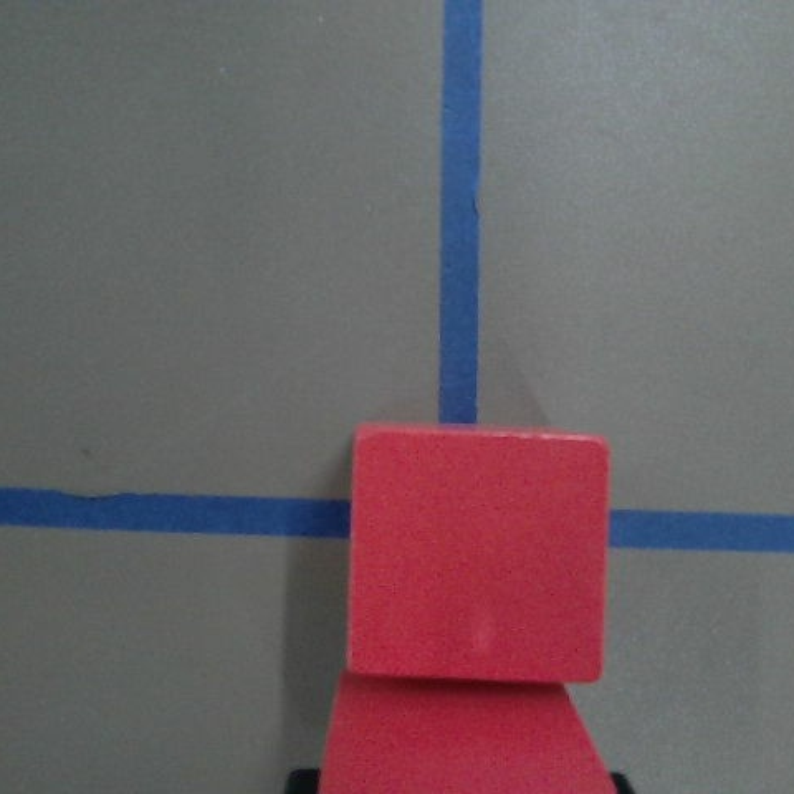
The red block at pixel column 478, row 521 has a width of 5.1 cm.
